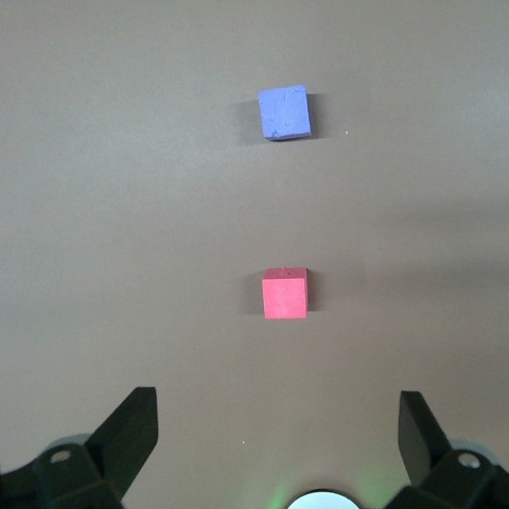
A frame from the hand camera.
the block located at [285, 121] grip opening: 6cm.
